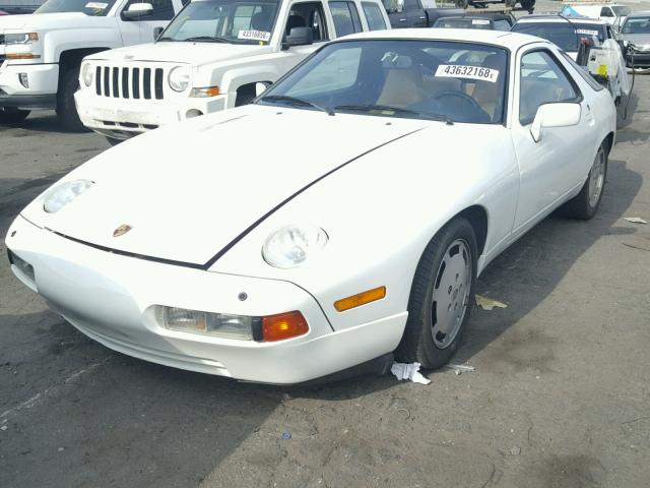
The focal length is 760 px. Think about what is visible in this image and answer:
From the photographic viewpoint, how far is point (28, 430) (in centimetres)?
302

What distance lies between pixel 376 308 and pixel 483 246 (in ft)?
3.61

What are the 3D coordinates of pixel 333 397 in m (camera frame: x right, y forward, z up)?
(0.04, 3.28, -0.66)

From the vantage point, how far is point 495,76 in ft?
14.4

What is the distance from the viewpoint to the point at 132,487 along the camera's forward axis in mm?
2682

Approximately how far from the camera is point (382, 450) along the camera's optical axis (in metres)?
2.91

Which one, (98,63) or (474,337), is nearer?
(474,337)

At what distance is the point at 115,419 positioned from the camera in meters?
3.10

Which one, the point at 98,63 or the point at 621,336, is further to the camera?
the point at 98,63

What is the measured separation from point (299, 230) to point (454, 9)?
48.8ft

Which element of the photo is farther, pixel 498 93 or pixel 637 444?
pixel 498 93

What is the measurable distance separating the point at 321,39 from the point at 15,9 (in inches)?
602

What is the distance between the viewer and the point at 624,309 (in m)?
4.29

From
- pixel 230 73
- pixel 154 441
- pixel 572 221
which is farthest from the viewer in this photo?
pixel 230 73

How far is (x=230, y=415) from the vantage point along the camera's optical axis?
10.3 ft

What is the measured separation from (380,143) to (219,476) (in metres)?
1.79

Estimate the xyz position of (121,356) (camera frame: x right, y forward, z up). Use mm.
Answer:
(-962, 3596, -530)

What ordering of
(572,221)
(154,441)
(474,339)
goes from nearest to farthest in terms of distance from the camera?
(154,441) < (474,339) < (572,221)

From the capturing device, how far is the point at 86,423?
3.06 metres

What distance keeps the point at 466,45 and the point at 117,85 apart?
4.16 metres

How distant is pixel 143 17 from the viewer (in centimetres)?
1028

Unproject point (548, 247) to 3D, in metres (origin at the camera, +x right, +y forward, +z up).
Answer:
(1.56, 5.30, -0.02)

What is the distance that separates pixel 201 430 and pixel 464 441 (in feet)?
3.41
